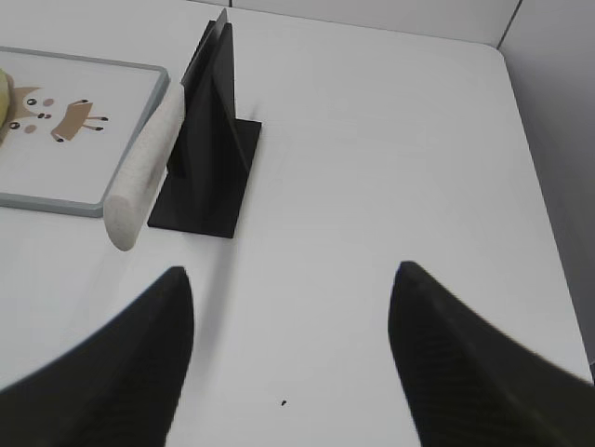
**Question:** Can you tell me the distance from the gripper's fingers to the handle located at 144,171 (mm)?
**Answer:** 169

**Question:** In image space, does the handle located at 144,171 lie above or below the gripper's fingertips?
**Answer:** above

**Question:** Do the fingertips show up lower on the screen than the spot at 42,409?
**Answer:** no

